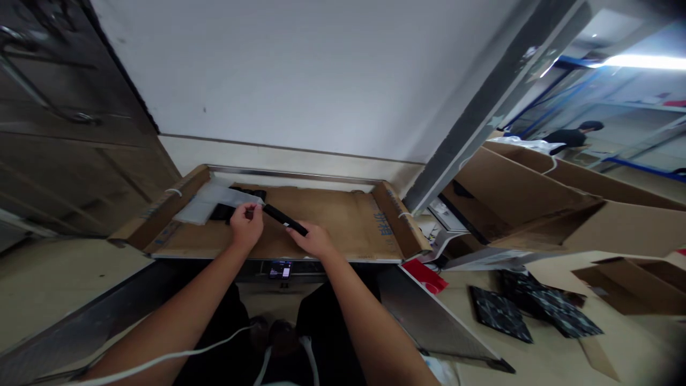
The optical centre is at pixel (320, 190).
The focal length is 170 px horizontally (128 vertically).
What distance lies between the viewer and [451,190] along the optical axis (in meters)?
0.608

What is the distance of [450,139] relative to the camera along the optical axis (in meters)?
0.408

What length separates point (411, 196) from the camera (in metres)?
0.514

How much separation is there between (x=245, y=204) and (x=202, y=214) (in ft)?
0.442

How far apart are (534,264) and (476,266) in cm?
49.2

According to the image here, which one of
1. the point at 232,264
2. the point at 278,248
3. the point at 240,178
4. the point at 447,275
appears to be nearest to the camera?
the point at 232,264

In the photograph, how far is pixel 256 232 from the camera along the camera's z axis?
38.4cm

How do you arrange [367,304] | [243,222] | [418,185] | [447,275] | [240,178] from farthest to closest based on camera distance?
[447,275] > [240,178] > [418,185] > [243,222] > [367,304]

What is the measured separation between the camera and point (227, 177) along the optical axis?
0.608 metres

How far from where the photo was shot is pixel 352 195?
652mm

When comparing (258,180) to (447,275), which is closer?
(258,180)

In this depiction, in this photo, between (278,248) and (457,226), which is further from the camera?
(457,226)

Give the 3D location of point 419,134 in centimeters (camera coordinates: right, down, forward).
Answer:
(29.9, -22.6, 51.0)

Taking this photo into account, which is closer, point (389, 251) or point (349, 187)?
point (389, 251)

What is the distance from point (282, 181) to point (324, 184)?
168 mm

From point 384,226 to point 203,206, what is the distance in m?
0.531

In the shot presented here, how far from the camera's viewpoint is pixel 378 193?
2.016 ft

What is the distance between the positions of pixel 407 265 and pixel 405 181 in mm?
554

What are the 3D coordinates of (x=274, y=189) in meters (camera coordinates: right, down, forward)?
(-0.168, -0.008, 0.615)

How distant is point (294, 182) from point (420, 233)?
45.8cm

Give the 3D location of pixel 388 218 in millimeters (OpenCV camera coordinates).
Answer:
(214, 114, 537)

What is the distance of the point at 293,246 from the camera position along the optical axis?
432 mm

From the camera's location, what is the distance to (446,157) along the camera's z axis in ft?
1.358
